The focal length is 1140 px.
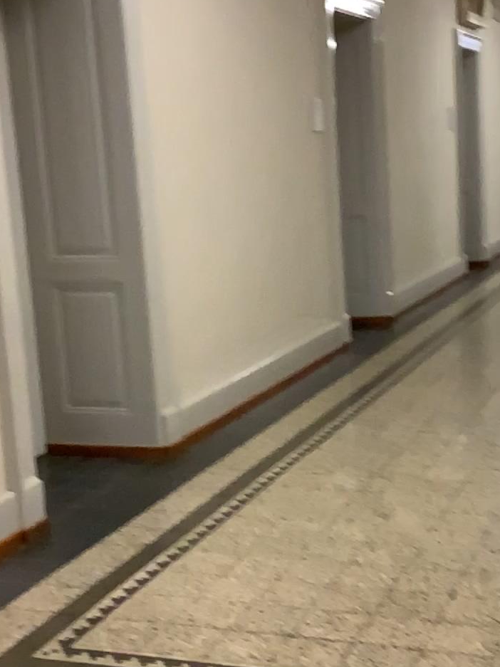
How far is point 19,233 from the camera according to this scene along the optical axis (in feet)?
14.4

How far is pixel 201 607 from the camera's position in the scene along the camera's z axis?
12.0 ft

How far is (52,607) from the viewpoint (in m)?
3.69

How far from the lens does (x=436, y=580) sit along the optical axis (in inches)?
148

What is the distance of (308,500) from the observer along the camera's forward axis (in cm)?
467
